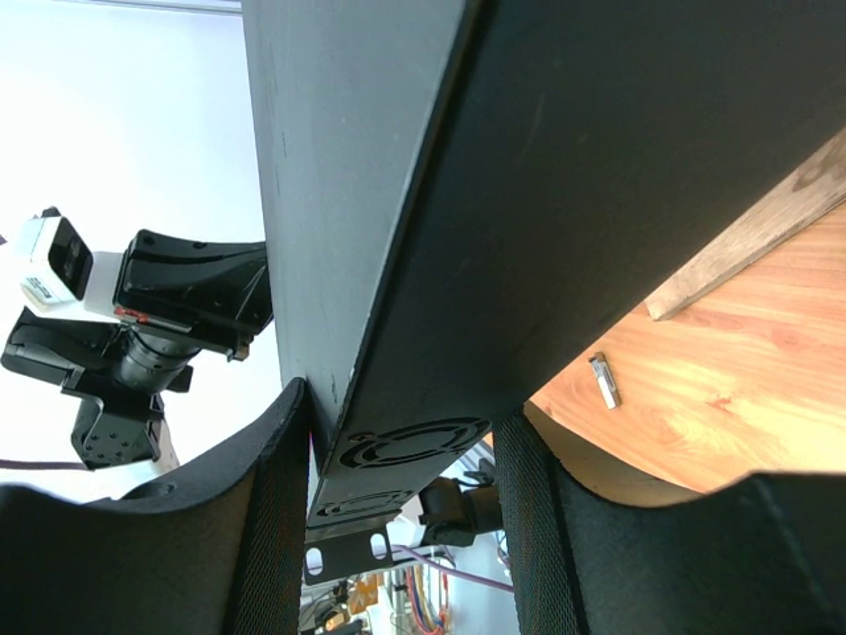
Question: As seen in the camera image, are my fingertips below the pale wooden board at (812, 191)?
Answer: Yes.

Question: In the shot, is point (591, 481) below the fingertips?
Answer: Yes.

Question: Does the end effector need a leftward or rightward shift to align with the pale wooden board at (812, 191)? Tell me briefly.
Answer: To line up with the pale wooden board at (812, 191), the gripper must shift right.

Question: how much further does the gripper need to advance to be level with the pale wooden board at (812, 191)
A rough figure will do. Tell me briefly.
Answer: The approach-axis offset between the TCP and the pale wooden board at (812, 191) is 0.16 meters.

